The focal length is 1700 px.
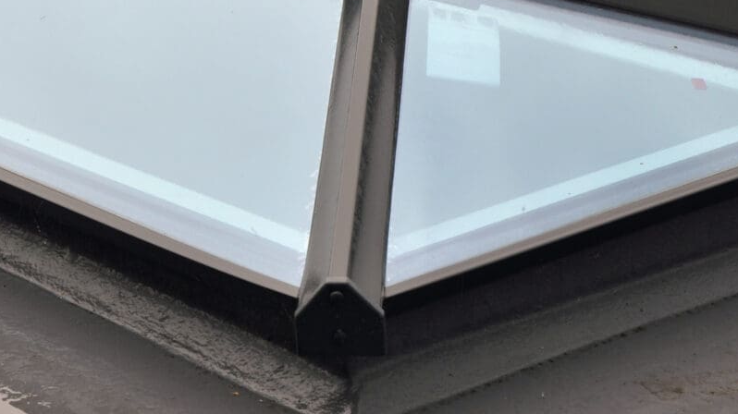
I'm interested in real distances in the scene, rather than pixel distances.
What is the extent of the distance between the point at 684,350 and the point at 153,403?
0.92 meters

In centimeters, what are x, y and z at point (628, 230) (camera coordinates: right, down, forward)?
(44, 4, 292)

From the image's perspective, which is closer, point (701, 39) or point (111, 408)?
point (111, 408)

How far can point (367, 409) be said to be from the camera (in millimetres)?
2742

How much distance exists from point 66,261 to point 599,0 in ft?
3.74

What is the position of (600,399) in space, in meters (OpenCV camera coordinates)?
(0.38, 0.31, 2.80)

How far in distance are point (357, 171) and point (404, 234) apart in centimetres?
14

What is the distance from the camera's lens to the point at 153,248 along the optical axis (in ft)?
9.27

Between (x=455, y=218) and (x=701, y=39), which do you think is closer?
(x=455, y=218)

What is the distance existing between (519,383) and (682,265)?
1.60 feet

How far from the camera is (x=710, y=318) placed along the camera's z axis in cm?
307

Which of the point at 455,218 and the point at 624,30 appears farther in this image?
the point at 624,30

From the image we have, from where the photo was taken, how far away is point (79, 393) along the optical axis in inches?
110

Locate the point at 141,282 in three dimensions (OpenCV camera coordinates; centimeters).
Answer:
(-41, 14, 304)

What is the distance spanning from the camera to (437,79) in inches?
120

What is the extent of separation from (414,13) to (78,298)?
2.70 feet

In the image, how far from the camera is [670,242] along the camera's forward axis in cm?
313

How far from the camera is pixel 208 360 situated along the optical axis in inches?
114

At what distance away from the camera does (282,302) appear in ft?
8.68

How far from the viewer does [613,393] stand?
2.83 meters

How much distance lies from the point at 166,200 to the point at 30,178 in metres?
0.31
